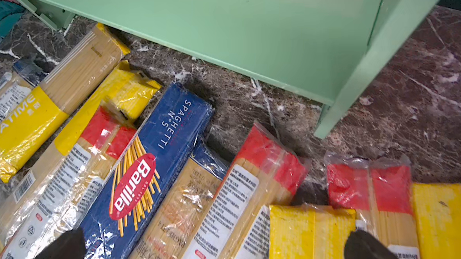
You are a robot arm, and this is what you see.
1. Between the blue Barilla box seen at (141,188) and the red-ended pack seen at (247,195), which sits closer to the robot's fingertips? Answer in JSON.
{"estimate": "red-ended pack"}
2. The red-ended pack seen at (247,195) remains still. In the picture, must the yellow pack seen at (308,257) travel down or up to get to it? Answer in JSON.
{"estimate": "up"}
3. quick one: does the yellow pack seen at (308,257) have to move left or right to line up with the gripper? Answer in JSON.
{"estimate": "left"}
